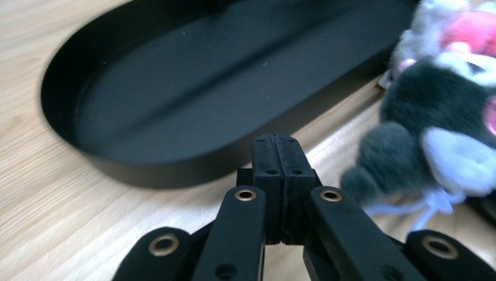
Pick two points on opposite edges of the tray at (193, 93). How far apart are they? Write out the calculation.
Real span ≈ 18.4 cm
Edge pixels: (41, 94), (350, 94)
Span in pixels = 350 - 41 = 309 px
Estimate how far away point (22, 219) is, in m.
0.134
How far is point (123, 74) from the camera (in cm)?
18.8
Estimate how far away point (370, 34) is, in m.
0.199
